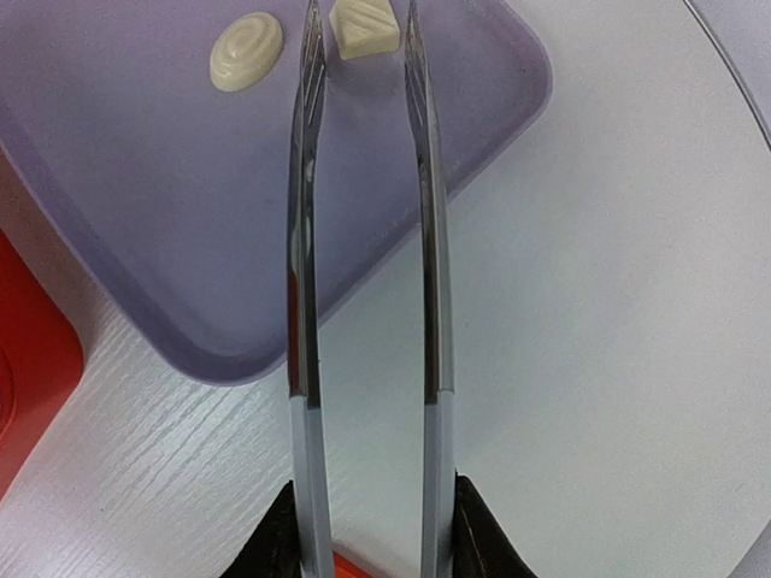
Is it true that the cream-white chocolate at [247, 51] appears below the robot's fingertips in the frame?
no
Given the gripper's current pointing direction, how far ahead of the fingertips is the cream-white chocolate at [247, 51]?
11.2 centimetres
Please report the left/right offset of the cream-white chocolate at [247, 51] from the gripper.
left 5.0 centimetres
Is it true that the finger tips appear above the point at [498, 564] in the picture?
yes
